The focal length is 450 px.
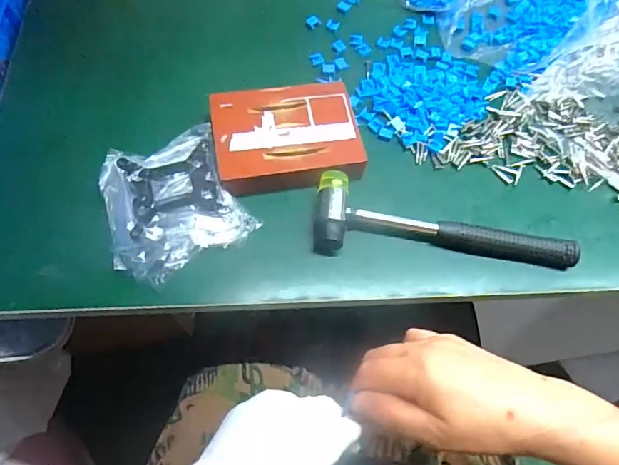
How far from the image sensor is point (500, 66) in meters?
0.525

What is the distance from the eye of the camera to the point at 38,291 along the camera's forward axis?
393 mm

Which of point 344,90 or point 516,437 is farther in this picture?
point 344,90

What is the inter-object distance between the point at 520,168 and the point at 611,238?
0.109m

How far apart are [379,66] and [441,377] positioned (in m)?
0.354

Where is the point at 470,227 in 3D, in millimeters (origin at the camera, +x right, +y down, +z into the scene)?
(148, -5, 415)

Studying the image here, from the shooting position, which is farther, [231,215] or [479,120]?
[479,120]

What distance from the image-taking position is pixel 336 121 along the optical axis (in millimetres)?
444

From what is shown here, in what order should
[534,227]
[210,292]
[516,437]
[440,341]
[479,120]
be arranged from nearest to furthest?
[516,437] → [440,341] → [210,292] → [534,227] → [479,120]

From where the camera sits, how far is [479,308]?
88.4 centimetres

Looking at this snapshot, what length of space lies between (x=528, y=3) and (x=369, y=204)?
370 mm

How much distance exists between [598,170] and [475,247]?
0.590ft

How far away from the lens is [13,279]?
39.3 cm

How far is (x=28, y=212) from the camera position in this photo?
16.04 inches

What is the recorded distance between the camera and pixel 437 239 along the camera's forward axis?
1.357 feet

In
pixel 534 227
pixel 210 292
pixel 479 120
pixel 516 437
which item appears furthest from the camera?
pixel 479 120

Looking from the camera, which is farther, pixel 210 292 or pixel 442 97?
pixel 442 97

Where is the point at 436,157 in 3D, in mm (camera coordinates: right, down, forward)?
(131, -78, 466)

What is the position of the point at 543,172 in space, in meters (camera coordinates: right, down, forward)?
(0.242, -0.062, 0.467)

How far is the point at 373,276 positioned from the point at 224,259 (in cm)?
13.6

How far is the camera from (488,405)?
11.58 inches

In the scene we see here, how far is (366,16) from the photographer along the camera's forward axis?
21.68 inches

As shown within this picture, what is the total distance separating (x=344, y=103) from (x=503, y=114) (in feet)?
0.600
